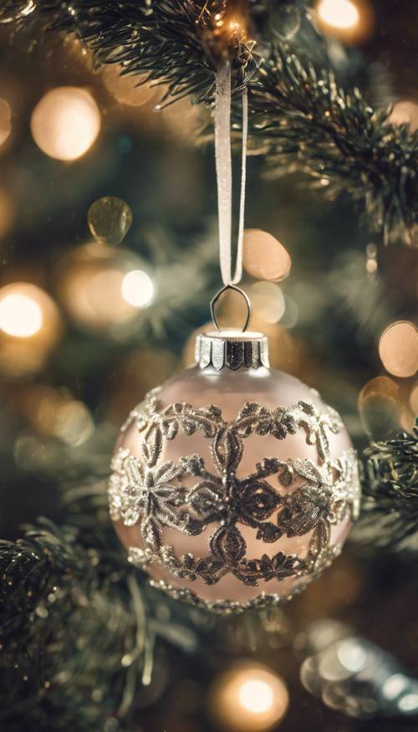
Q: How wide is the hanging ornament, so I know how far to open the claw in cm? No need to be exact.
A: 8
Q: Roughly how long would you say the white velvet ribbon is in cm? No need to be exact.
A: 7
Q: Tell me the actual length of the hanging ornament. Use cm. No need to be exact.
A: 17
